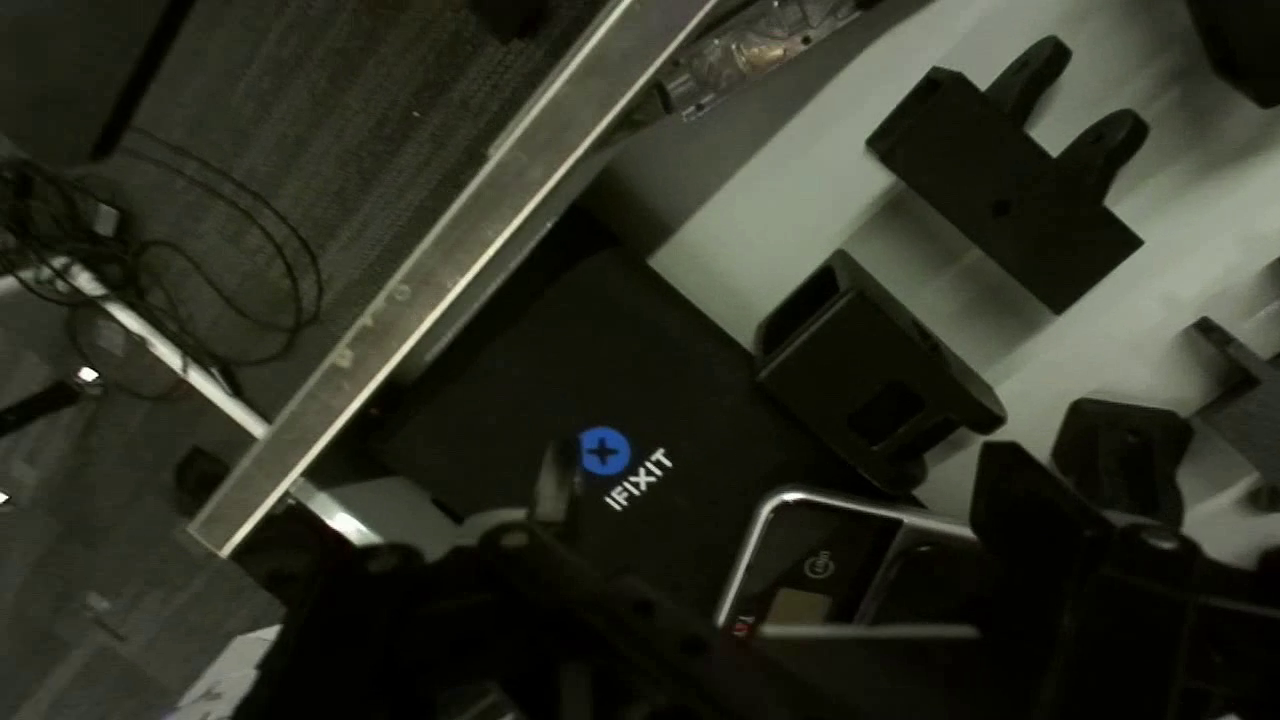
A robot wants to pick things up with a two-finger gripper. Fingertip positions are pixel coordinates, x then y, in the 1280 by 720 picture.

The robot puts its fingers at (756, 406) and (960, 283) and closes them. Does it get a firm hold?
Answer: Yes

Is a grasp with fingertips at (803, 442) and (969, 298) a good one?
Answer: Yes

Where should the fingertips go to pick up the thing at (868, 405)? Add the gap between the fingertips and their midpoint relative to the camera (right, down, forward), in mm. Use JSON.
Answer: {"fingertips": [[778, 290], [951, 442]], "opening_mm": 89, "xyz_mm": [81, 2, 268]}

